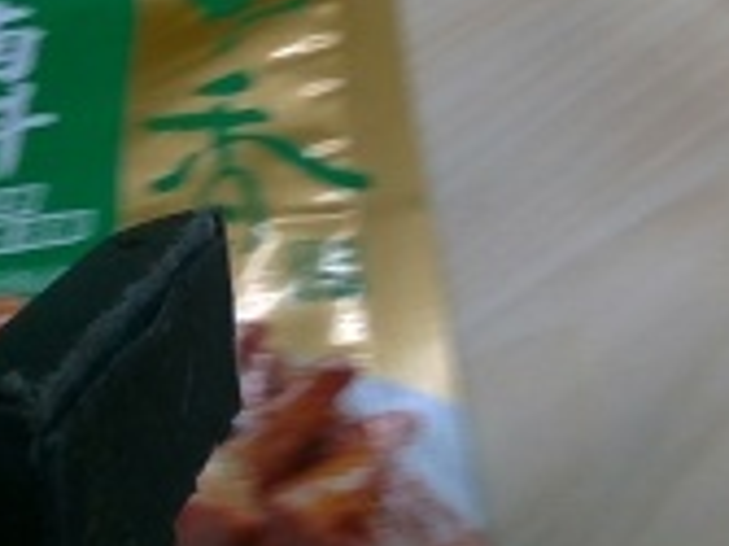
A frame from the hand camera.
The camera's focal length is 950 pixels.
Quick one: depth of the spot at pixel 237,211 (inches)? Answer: 7.5 inches
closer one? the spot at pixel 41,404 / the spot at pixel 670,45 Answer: the spot at pixel 41,404
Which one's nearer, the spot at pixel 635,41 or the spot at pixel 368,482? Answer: the spot at pixel 368,482
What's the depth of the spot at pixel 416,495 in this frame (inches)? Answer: 6.6 inches
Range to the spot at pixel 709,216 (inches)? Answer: 7.4 inches
